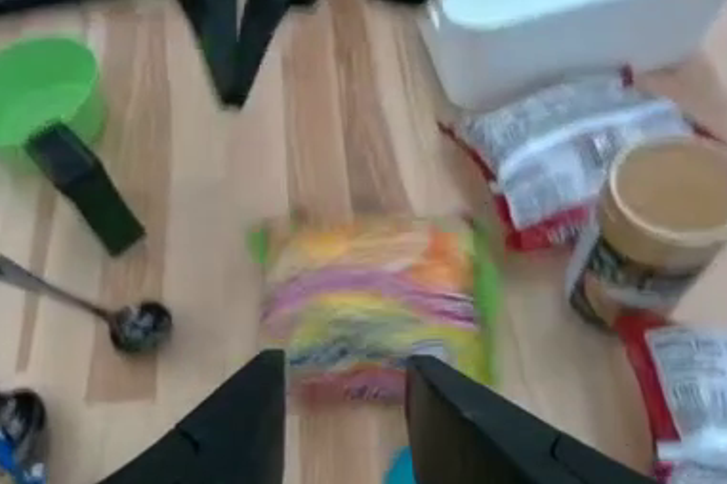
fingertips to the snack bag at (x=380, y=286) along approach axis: 222 mm
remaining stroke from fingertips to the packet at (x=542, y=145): 279 mm
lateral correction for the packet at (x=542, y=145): Right
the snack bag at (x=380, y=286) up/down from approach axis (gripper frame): Down 70 mm
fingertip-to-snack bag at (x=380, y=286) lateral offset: Right 38 mm
